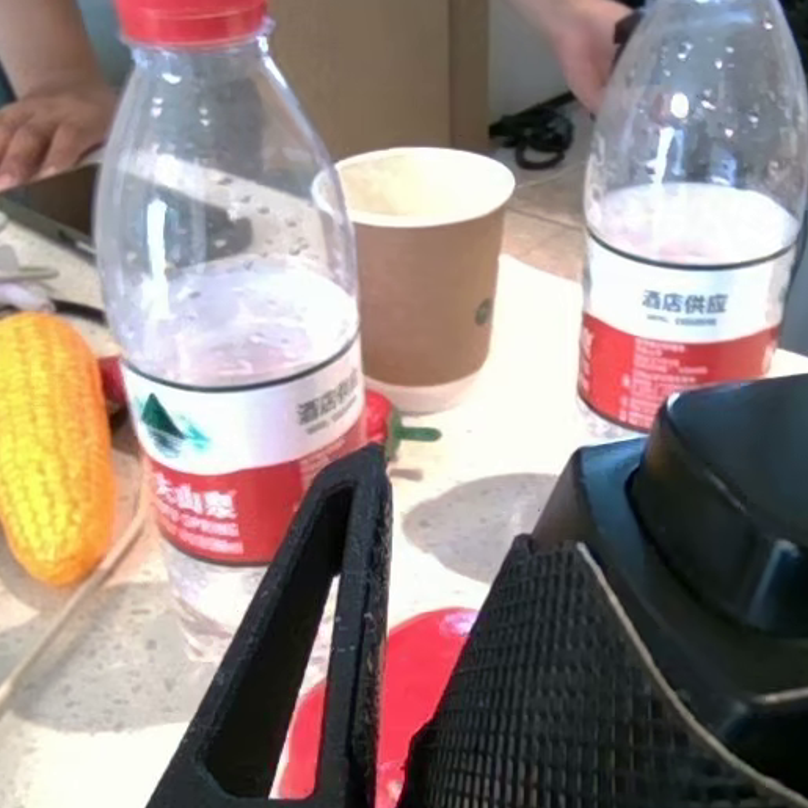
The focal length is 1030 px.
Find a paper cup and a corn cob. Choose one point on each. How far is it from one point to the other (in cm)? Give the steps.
Paper cup: pixel (422, 272), depth ≈ 39.7 cm
Corn cob: pixel (40, 440), depth ≈ 36.1 cm
Difference across the image ≈ 15.1 cm
Depth difference = 39.7 - 36.1 = 3.6 cm
Straight-line distance = √(difference across the image² + depth difference²) = √(15.1² + 3.6²) = 15.5 cm
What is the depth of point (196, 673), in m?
0.329
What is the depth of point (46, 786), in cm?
29.6
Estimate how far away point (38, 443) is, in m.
0.361
